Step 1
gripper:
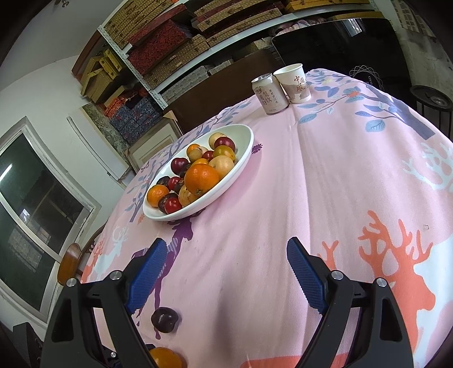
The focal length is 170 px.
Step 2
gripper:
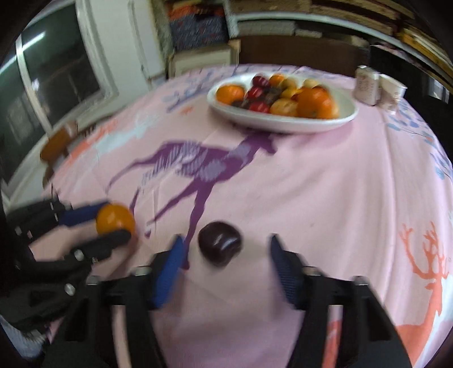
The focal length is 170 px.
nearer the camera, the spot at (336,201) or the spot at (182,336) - the spot at (182,336)
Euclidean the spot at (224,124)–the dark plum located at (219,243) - 195 millimeters
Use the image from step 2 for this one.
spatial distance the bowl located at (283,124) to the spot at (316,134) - 65 millimeters
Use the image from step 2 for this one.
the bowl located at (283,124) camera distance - 179 millimeters
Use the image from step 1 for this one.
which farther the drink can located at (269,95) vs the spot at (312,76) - the spot at (312,76)
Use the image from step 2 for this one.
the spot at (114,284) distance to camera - 65 millimeters
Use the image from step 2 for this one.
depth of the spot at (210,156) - 207 millimeters
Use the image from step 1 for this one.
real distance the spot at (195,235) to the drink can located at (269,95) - 325 millimeters
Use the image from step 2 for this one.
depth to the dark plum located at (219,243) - 115 millimeters
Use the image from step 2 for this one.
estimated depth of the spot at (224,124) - 251 millimeters
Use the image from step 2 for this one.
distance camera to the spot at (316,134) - 207 millimeters
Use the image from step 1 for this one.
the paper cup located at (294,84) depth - 298 millimeters
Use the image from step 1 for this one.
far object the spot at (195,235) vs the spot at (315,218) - the spot at (195,235)
